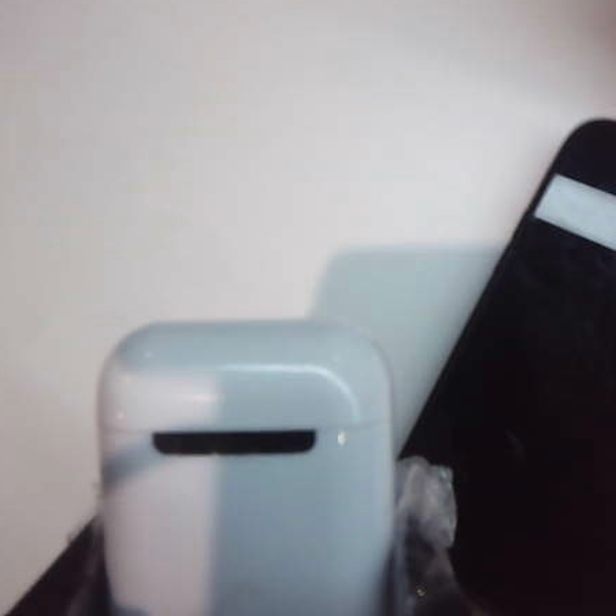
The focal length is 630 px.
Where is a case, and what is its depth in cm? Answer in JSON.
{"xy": [246, 470], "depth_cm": 8.7}
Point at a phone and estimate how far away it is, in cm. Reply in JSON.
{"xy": [597, 394], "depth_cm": 19.7}
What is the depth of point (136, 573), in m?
0.08
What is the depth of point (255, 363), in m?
0.09
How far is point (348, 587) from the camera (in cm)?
8.9
